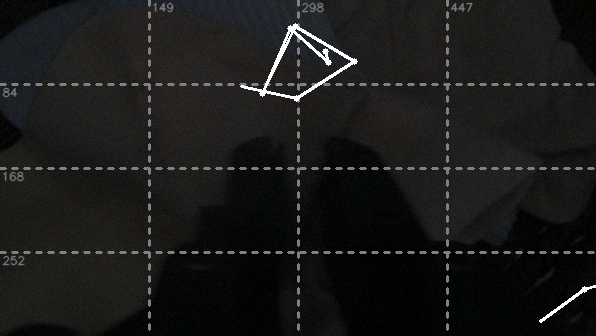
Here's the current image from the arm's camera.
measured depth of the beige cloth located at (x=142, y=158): 11 centimeters
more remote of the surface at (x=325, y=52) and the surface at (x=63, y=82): The surface at (x=325, y=52)
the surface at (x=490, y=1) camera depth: 18 centimeters
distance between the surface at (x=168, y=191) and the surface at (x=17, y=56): 8 centimeters
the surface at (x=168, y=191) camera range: 11 centimeters
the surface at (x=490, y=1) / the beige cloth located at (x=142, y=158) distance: 13 centimeters
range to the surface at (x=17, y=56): 14 centimeters
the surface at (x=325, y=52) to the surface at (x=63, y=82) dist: 8 centimeters
